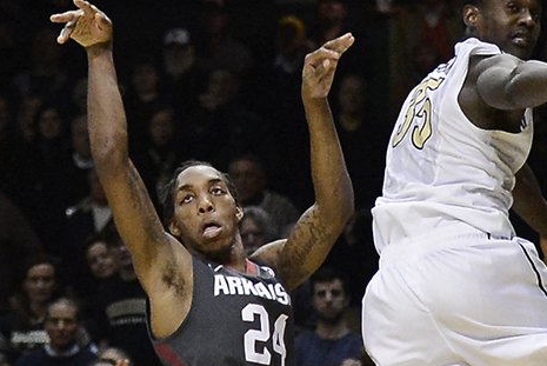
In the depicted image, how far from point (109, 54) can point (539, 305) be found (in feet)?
5.48

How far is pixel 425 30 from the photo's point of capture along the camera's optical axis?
1833 cm

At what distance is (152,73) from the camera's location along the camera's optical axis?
1847 centimetres

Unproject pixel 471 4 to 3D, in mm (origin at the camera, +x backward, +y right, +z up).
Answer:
(-9085, 683, 618)

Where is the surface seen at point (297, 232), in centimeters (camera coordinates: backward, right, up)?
(-949, 8, -18)

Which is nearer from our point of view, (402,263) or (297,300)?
(402,263)

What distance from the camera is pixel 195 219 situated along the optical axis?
9.04 m

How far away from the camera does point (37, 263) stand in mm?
16416

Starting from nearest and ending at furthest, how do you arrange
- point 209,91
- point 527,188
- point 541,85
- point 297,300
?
point 541,85 → point 527,188 → point 297,300 → point 209,91

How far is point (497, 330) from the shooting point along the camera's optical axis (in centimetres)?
855

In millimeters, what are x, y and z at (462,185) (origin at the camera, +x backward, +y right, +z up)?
(-8691, 627, -8)

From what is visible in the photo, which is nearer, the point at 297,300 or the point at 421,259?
the point at 421,259

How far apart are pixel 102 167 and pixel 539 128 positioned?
842 cm

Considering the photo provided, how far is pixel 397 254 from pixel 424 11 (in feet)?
32.0

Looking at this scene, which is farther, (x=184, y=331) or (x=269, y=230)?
(x=269, y=230)

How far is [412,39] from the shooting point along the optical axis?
18.6 meters

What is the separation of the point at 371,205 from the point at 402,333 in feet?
26.8

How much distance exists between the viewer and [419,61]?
58.8ft

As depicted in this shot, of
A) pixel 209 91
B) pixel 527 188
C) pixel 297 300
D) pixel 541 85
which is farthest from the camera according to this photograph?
pixel 209 91

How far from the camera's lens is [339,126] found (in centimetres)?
1735

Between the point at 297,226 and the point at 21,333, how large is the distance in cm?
659

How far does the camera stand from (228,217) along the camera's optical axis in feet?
29.7

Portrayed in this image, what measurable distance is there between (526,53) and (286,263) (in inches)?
49.7
